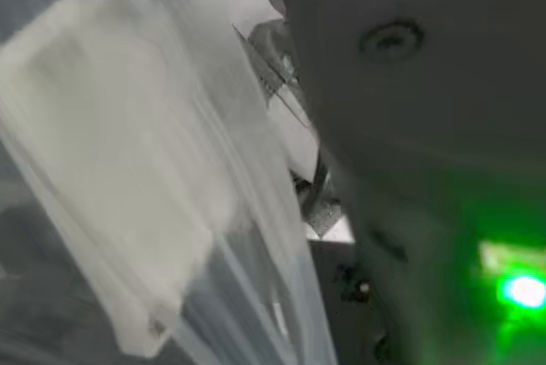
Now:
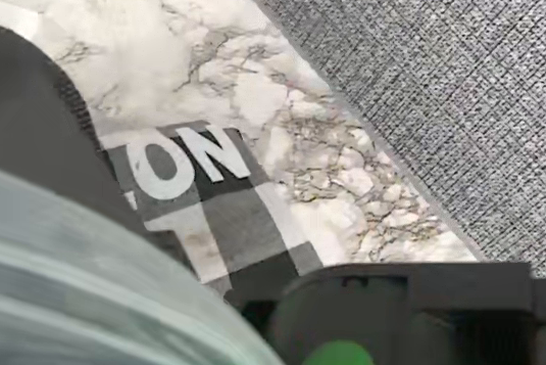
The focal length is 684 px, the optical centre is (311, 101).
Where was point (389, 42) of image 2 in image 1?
out of view
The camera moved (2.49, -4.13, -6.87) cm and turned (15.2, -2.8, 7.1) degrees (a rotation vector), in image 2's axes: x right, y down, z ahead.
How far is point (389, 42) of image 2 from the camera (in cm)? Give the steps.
In image 1: out of view, so can't triangulate
Depth ≈ 59.8 cm
